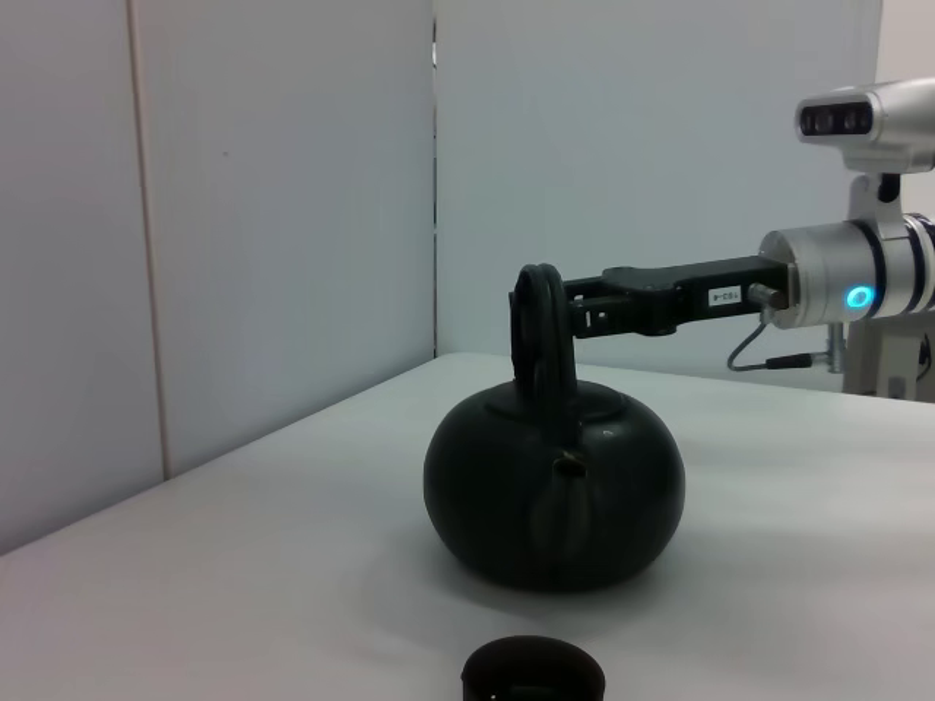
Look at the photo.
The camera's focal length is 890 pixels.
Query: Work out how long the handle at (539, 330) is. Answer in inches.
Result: 3.0in
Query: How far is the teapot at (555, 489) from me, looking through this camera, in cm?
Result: 40.2cm
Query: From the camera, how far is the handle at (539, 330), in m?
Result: 0.417m
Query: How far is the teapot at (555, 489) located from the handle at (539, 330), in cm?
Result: 7.4cm
